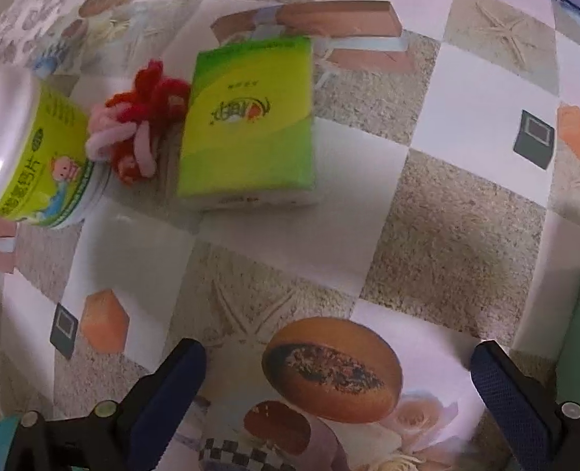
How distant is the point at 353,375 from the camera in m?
0.107

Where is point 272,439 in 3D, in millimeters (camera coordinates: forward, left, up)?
(108, 10, -80)

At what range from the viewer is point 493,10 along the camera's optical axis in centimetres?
11.8

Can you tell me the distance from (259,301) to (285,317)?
1.1 cm

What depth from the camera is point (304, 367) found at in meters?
0.111

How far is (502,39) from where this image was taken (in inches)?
4.52

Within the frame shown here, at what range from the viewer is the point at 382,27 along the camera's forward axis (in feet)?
0.410

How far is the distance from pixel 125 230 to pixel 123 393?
75 mm

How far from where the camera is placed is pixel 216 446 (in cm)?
11.1

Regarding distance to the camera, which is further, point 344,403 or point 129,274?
point 129,274

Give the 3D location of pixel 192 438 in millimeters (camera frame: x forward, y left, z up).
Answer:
(113, 45, -85)

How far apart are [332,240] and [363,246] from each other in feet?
0.039

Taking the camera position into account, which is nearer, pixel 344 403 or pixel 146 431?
pixel 146 431

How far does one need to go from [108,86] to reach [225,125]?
10.5 centimetres

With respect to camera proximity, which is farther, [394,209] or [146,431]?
[394,209]

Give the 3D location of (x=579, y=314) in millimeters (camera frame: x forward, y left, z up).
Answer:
(88, -119, -33)

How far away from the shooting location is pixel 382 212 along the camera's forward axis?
11.4cm

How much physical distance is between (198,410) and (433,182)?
131 mm

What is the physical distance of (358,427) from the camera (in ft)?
0.341

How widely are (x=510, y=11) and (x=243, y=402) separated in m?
0.243

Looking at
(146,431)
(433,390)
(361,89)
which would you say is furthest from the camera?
(361,89)

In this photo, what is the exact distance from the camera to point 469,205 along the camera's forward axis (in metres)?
0.109

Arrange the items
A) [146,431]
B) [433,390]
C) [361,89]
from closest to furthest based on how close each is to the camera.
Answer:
[146,431]
[433,390]
[361,89]
